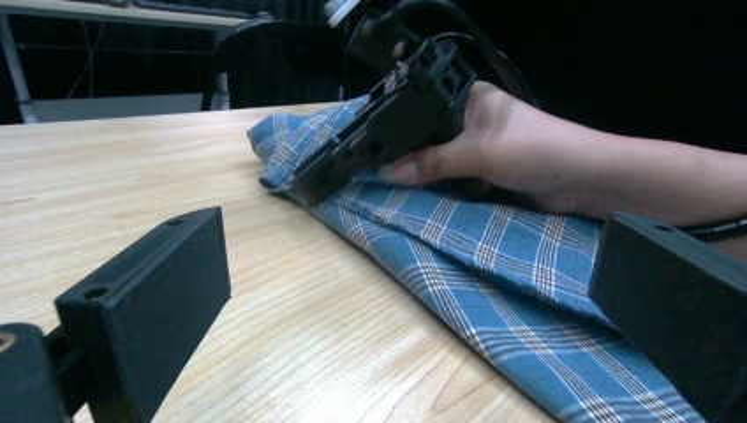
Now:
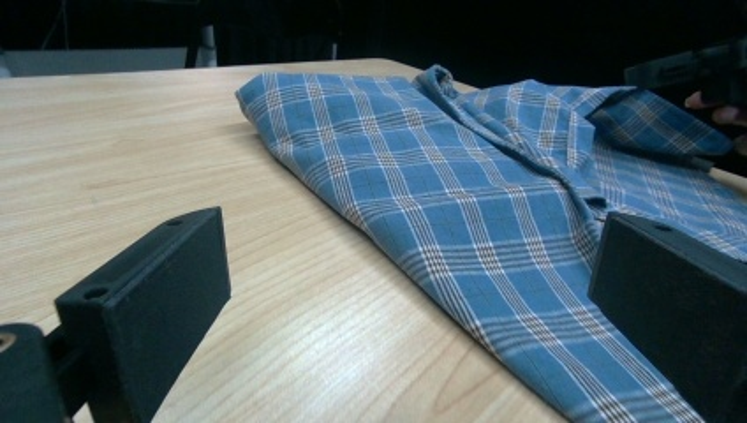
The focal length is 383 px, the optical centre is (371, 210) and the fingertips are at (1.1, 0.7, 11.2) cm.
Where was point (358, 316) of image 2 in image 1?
[362, 328]
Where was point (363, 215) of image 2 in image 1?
[366, 235]
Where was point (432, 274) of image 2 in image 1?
[430, 286]
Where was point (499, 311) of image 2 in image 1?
[493, 321]
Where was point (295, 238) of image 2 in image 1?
[303, 260]
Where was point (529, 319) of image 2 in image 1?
[521, 331]
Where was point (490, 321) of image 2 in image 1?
[484, 329]
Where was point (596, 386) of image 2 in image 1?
[585, 390]
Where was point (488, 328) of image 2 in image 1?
[483, 335]
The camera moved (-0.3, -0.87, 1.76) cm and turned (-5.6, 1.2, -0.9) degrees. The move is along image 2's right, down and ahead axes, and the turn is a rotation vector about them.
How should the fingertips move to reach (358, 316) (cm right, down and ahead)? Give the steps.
Same point in image 1: (362, 328)
Lens distortion: small
Without the rotation = (362, 328) rotated by (5.6, -1.2, 0.9) degrees = (353, 288)
Disparity in y = 288 - 316 = -28 px
Pixels from centre = 288 - 210 = 78 px
Depth = (focal length * move down - pixels from centre * move ahead) / disparity = (383 * (-0.87) - 78 * 1.76) / (-28) = (-333.21 - 137.28) / (-28) = -470.49 / (-28) = 16.8 cm
Right of the camera = (x - centre x) * depth / focal length = (358 - 371) * 16.8 / 383 = -0.6 cm
Down from the camera = (y - centre y) * depth / focal length = (316 - 210) * 16.8 / 383 = 4.6 cm
From the fingertips = (right, down, depth) - fingertips = (-0.6, 4.6, 16.8) - (1.1, 0.7, 11.2) = (-1.7, 3.9, 5.6) cm
Would closing now pinch that exact spot? no
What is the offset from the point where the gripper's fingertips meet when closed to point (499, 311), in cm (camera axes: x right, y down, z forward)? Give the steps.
Same point in image 1: (493, 321)
Lens distortion: small
Without the rotation = (493, 321) rotated by (5.6, -1.2, 0.9) degrees = (480, 283)
Disparity in y = 283 - 311 = -28 px
Pixels from centre = 283 - 210 = 73 px
Depth = (focal length * move down - pixels from centre * move ahead) / disparity = (383 * (-0.87) - 73 * 1.76) / (-28) = (-333.21 - 128.48) / (-28) = -461.69 / (-28) = 16.5 cm
Right of the camera = (x - centre x) * depth / focal length = (499 - 371) * 16.5 / 383 = 5.5 cm
Down from the camera = (y - centre y) * depth / focal length = (311 - 210) * 16.5 / 383 = 4.4 cm
From the fingertips = (right, down, depth) - fingertips = (5.5, 4.4, 16.5) - (1.1, 0.7, 11.2) = (4.4, 3.7, 5.3) cm
Would closing now pinch that exact spot? no
